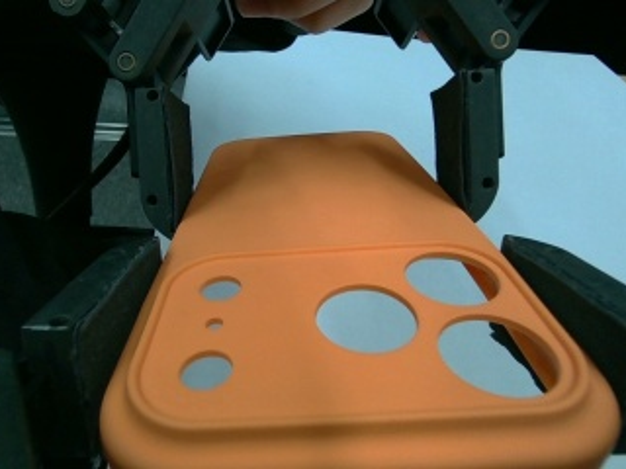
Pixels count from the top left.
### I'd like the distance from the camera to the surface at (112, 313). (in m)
approx. 0.069 metres

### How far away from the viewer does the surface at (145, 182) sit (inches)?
approx. 4.0 inches

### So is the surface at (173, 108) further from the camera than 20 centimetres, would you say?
nope

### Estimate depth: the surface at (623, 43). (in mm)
approx. 1226 millimetres

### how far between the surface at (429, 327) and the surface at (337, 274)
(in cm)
approx. 2.1 centimetres

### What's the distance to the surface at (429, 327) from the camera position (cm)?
approx. 6.9 centimetres

